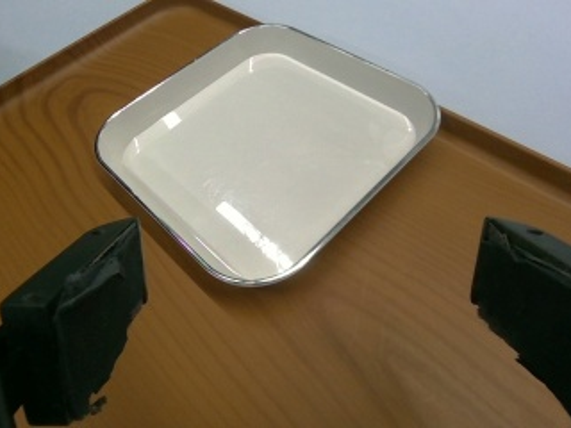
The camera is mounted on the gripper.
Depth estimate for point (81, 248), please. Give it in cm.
8
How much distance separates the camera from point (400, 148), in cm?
21
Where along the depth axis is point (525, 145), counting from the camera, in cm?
21
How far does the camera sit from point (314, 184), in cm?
21
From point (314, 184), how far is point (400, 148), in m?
0.05
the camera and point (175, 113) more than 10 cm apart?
yes
